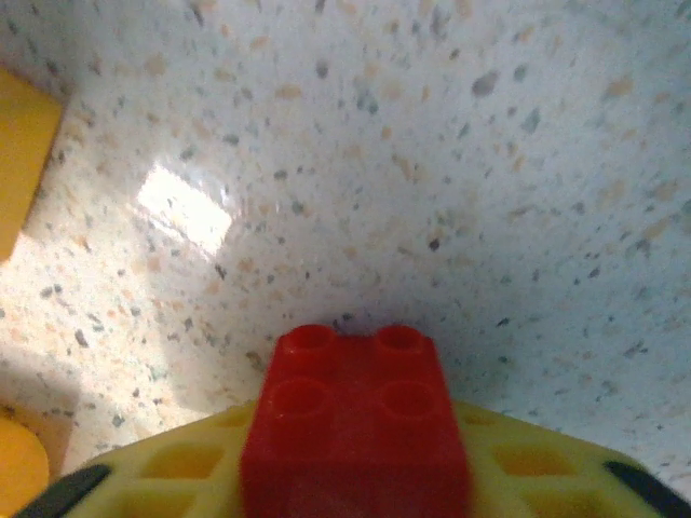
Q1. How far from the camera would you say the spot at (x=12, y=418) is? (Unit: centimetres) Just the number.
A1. 9.7

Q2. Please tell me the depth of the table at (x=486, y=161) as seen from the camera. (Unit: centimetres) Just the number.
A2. 7.1

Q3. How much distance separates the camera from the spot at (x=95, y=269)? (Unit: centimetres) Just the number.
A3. 8.2

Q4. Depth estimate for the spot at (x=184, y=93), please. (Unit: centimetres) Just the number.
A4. 6.8

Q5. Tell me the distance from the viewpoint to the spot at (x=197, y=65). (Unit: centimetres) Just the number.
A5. 6.6

